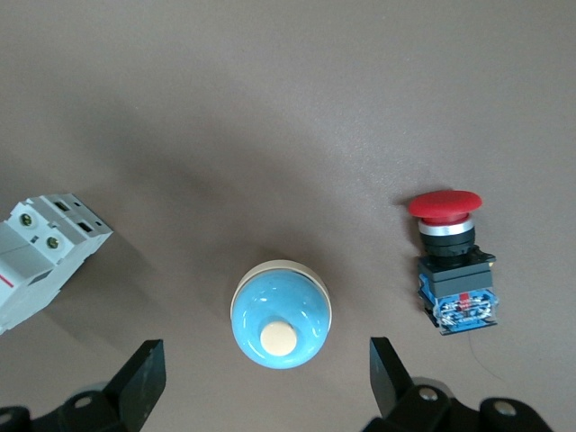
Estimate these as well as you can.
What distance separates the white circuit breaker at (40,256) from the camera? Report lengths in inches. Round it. 7 inches.
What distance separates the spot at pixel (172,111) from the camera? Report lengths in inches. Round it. 8 inches.
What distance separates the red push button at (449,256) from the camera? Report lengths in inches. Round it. 8 inches.
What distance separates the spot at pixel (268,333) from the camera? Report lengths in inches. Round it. 7 inches.
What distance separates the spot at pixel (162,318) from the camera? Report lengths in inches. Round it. 9 inches.
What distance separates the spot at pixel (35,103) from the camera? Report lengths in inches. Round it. 8 inches.
